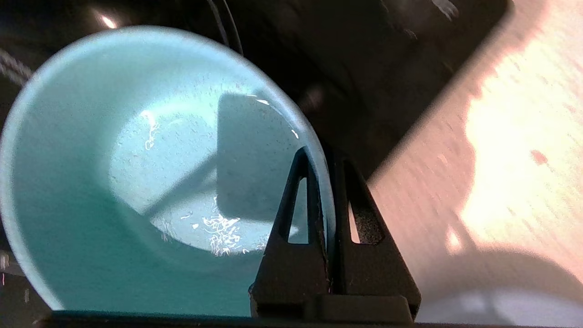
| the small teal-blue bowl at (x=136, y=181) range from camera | 16.1 centimetres |
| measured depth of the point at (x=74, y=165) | 14.3 centimetres |
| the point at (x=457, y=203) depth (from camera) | 16.4 centimetres |
